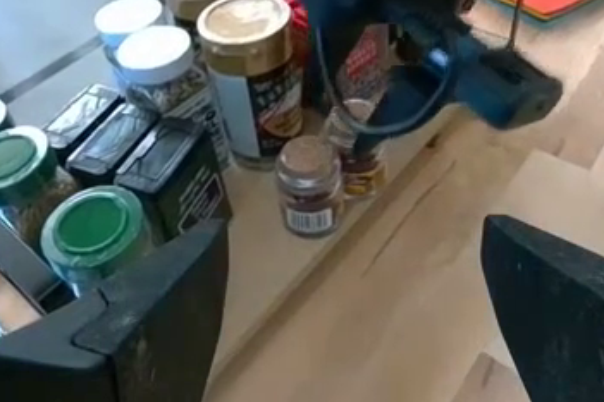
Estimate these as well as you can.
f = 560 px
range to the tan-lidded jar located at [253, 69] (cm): 33.3
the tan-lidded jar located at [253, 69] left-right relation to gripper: left
